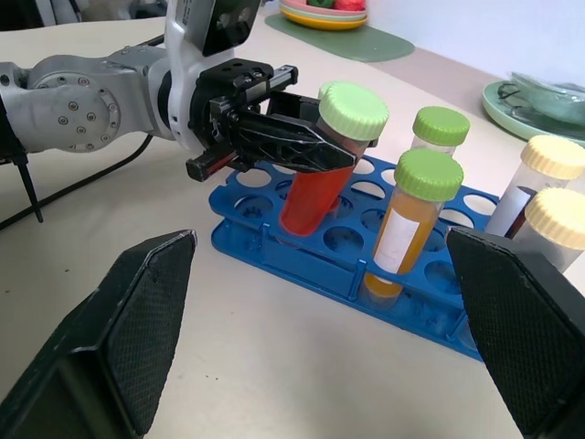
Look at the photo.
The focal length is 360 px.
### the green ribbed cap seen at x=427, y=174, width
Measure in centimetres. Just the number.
3.2

